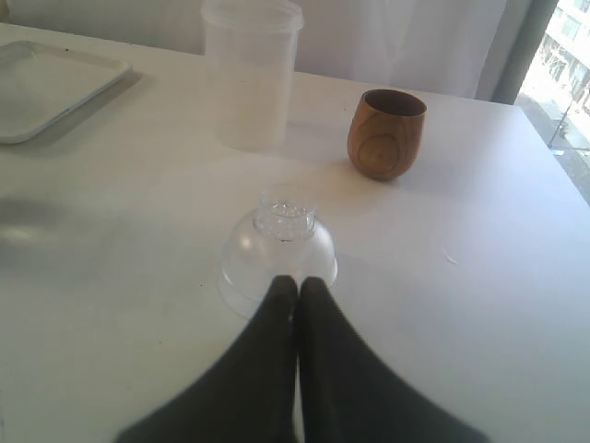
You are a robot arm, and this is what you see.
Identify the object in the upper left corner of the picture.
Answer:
It is a shallow, light-coloured tray with a raised rim.
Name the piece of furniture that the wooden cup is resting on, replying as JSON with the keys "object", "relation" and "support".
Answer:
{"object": "wooden cup", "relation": "on", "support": "table"}
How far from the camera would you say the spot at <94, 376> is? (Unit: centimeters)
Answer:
26.7 centimeters
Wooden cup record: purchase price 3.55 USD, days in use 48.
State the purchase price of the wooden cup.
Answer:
The purchase price of the wooden cup is 3.55 USD.
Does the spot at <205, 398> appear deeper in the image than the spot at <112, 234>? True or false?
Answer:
false
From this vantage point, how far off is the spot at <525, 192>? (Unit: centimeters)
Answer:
50.1 centimeters
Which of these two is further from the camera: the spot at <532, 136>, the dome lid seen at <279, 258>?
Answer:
the spot at <532, 136>
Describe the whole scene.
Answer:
Several items are spread out on a pale surface, including a shallow tray, a tall translucent container, a brown wooden cup and a clear dome-shaped piece of plastic. Dark gripper fingers reach in from the bottom of the picture, and part of the outdoors shows at the upper right.
